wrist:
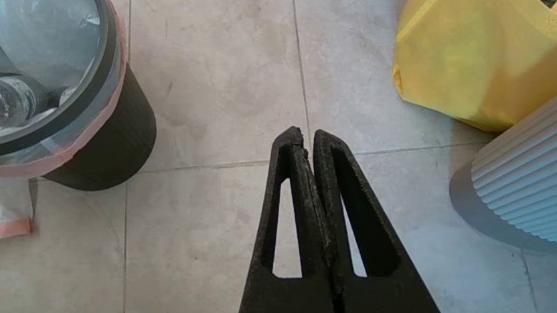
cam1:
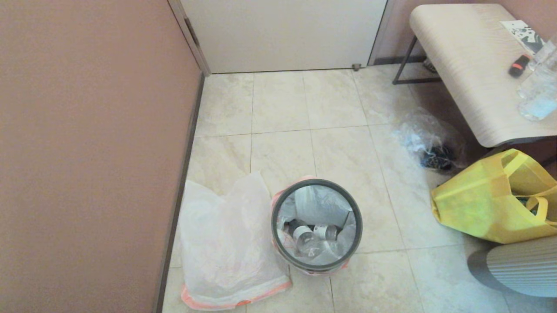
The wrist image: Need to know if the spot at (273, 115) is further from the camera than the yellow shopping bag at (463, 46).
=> Yes.
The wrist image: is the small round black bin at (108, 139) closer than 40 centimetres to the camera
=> No.
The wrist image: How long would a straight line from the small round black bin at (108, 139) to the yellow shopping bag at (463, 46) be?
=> That's roughly 49.6 centimetres.
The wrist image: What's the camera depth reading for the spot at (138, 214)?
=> About 68.4 centimetres.
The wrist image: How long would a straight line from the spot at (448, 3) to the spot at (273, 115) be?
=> Close to 31.6 centimetres.
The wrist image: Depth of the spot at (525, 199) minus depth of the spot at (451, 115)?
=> Depth difference is -15.5 centimetres.
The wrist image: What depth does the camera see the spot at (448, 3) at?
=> It's about 59.2 centimetres away.
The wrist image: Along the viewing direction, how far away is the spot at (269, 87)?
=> 75.3 centimetres.
